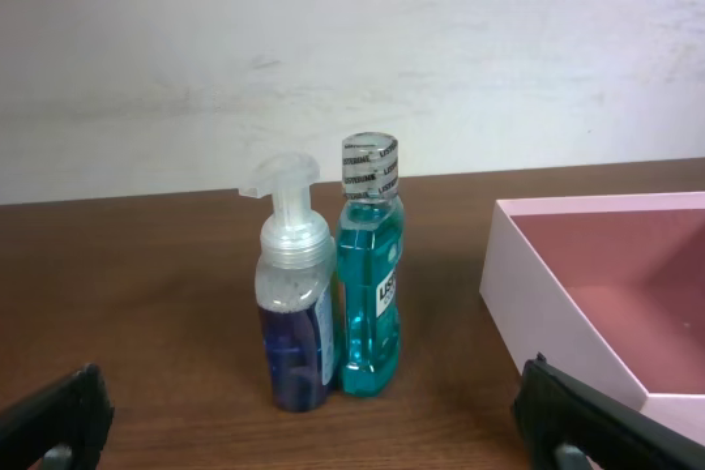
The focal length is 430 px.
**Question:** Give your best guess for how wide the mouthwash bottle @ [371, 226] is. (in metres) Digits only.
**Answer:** 0.035

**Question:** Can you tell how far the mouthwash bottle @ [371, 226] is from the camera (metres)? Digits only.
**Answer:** 0.243

